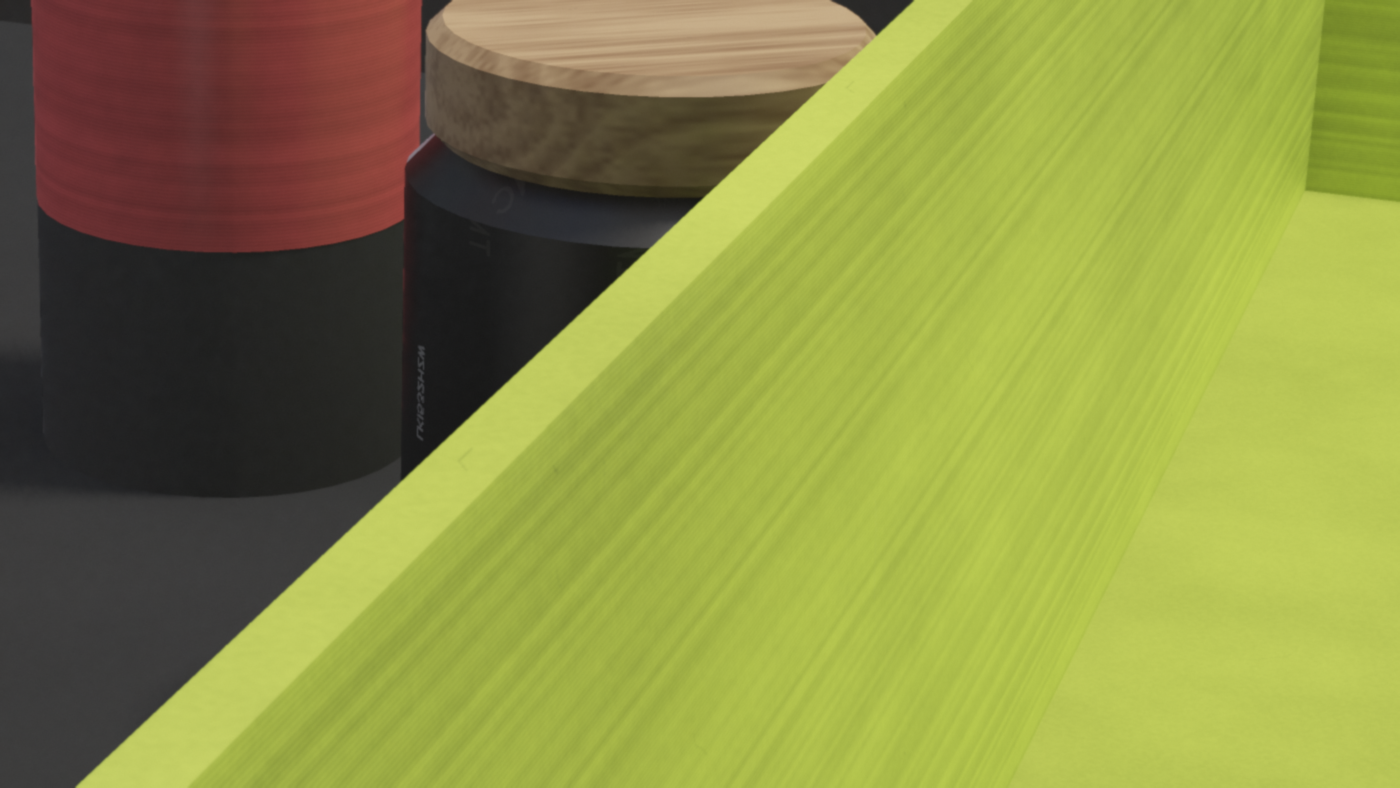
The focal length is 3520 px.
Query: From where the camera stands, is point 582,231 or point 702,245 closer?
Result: point 702,245
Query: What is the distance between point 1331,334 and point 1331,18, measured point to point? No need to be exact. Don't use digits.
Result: ten centimetres
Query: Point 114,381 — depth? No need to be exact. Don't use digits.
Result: fifty-four centimetres
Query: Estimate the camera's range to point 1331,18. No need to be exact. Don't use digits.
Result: seventy centimetres
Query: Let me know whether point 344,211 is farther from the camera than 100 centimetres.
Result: nope
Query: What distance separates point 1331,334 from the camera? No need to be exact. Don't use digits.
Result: sixty-three centimetres
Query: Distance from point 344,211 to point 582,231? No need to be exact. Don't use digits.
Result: twelve centimetres
